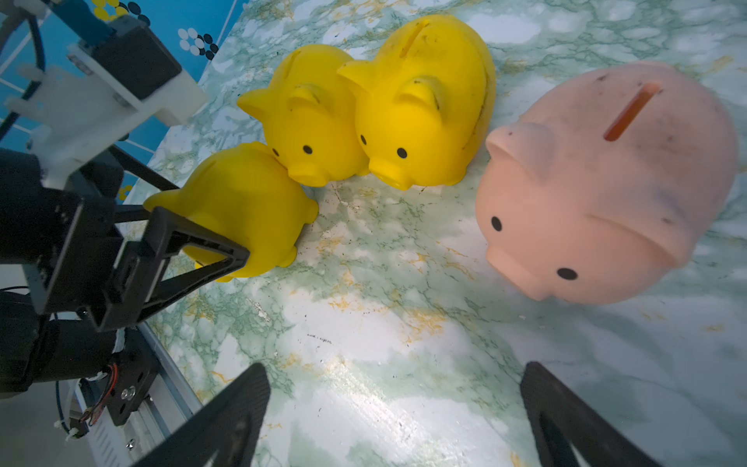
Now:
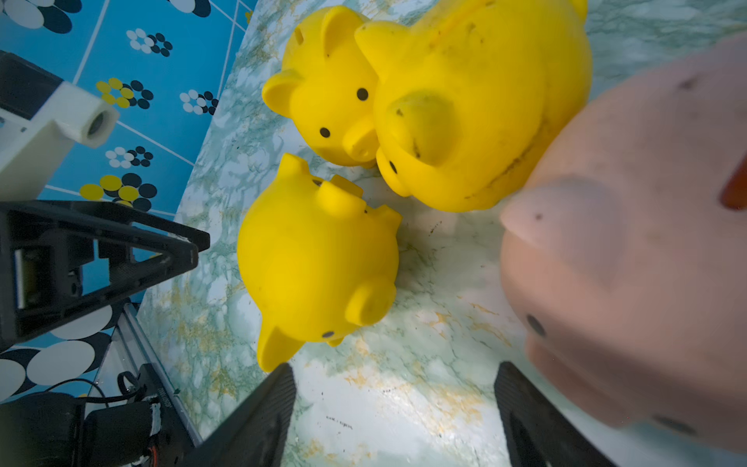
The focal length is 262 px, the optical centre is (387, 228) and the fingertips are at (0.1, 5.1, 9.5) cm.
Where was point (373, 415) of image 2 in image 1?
[352, 332]
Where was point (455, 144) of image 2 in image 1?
[449, 103]
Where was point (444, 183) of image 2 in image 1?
[446, 137]
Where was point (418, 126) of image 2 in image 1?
[433, 86]
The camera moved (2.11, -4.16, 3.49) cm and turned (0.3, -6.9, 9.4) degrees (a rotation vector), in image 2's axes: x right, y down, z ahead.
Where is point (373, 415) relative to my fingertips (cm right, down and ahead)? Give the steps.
Match in image 1: (352, 332)
Lens distortion: small
Without the rotation = (352, 332) rotated by (-0.3, 6.9, -9.4) degrees = (401, 335)
Parallax in y = 335 − 415 = -80 px
Pixels from centre = 335 − 228 = 107 px
Depth = (focal length × move down − pixels from centre × move ahead) / parallax = (262 × (-4.16) − 107 × 3.49) / (-80) = (-1089.92 − 373.43) / (-80) = -1463.35 / (-80) = 18.3 cm
Right of the camera ≈ -1.0 cm
Down from the camera ≈ 12.3 cm
Offset = (right, down, depth) − fingertips = (-1.0, 12.3, 18.3) − (0.1, 5.1, 9.5) = (-1.1, 7.2, 8.8) cm
Between the fingers? no
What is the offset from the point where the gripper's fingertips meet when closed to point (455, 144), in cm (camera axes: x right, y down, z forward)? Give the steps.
Match in image 1: (449, 103)
Lens distortion: small, but non-square pixels can throw off triangulation
Estimated depth ≈ 11.6 cm
Right of the camera ≈ 3.0 cm
Down from the camera ≈ -3.5 cm
Offset = (right, down, depth) − fingertips = (3.0, -3.5, 11.6) − (0.1, 5.1, 9.5) = (2.9, -8.6, 2.1) cm
Between the fingers? no
